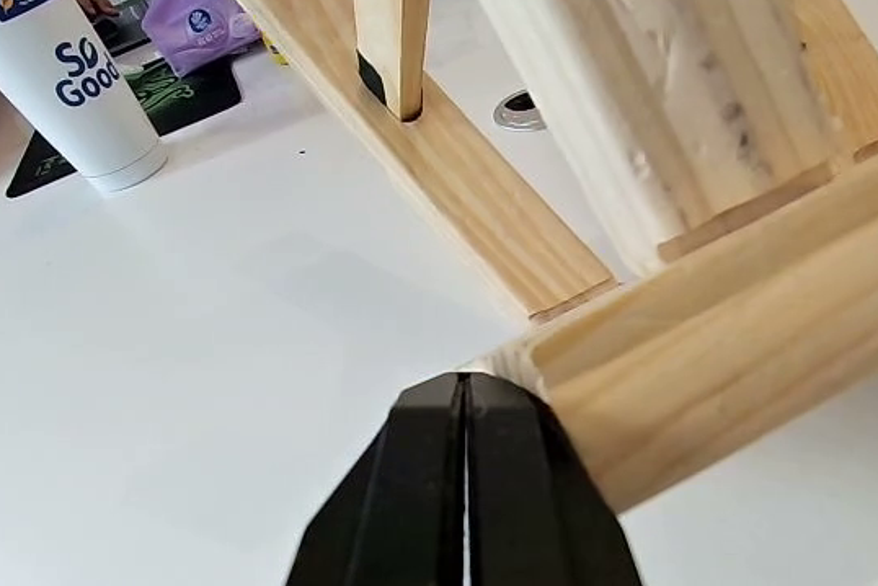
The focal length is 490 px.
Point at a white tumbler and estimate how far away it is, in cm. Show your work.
Position in the image: (48, 64)
Edge pixels: (1, 91), (95, 32)
Apparent size = √((95 − 1)² + (91 − 32)²) = 111 px
Real size ≈ 7.9 cm
Depth = focal length × real size ÷ apparent size = 490 × 7.9 ÷ 111 = 34.9 cm
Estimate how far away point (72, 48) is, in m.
0.354
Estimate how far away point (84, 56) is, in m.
0.362
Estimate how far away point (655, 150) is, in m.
0.085
